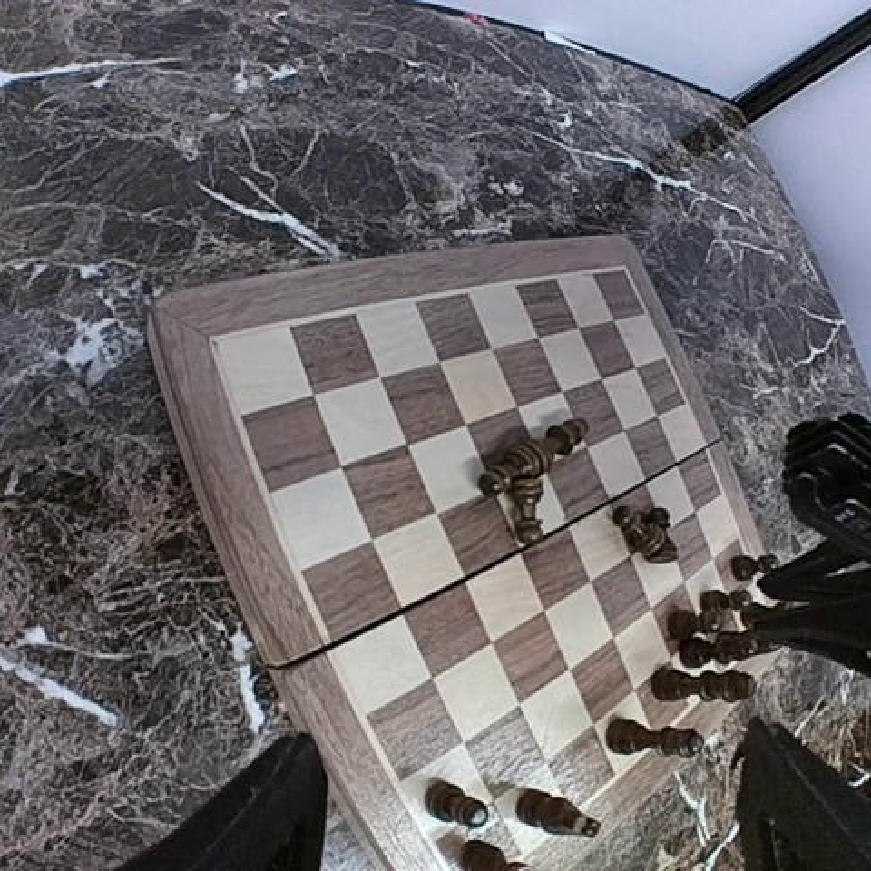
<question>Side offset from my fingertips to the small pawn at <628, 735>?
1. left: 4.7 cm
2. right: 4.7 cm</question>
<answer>2. right: 4.7 cm</answer>
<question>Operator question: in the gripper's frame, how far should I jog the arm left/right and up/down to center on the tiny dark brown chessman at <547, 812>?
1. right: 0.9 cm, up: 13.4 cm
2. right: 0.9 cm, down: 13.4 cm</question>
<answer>2. right: 0.9 cm, down: 13.4 cm</answer>
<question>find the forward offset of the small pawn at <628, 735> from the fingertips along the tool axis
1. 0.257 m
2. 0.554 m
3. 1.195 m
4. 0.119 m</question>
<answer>4. 0.119 m</answer>
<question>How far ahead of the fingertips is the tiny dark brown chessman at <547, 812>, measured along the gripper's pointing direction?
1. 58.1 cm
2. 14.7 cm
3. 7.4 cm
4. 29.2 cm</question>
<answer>3. 7.4 cm</answer>
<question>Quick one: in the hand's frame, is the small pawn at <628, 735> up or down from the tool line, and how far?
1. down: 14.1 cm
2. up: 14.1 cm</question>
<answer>1. down: 14.1 cm</answer>
